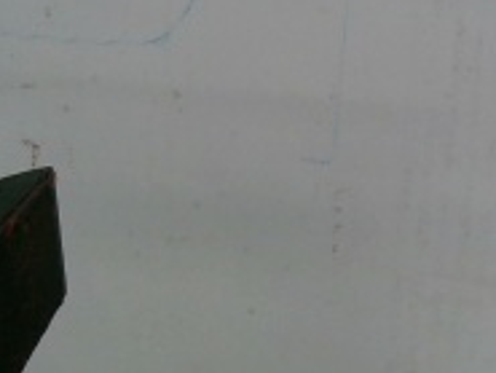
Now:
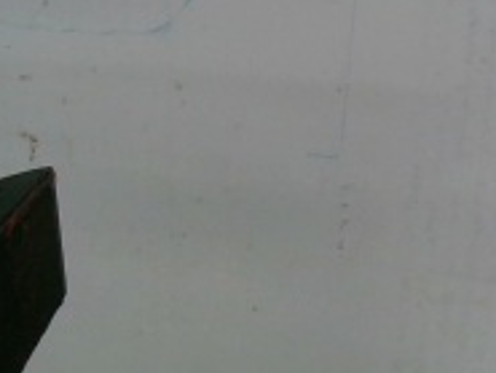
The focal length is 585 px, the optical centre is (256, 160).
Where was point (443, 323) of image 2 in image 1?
[435, 324]
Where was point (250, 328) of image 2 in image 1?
[247, 331]
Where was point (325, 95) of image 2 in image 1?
[319, 102]
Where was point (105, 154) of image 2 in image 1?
[105, 160]
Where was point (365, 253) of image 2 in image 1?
[359, 256]
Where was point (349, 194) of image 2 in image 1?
[343, 198]
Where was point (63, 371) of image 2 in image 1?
out of view
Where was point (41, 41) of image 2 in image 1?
[43, 51]
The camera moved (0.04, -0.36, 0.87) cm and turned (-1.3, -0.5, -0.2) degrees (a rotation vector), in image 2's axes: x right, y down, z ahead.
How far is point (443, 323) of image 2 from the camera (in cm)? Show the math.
Match in image 1: (435, 324)
Lens distortion: small
Without the rotation = (435, 324) rotated by (1.3, 0.5, 0.2) degrees = (439, 311)
Parallax in y = 311 - 323 = -12 px
Pixels from centre = 311 - 160 = 151 px
Depth = (focal length * move down - pixels from centre * move ahead) / parallax = (585 * (-0.36) - 151 * 0.87) / (-12) = (-210.6 - 131.37) / (-12) = -341.97 / (-12) = 28.5 cm
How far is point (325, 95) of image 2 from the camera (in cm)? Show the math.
Match in image 1: (319, 102)
Lens distortion: small
Without the rotation = (319, 102) rotated by (1.3, 0.5, 0.2) degrees = (325, 89)
Parallax in y = 89 - 95 = -6 px, too small to triangulate
Depth: about 26.5 cm
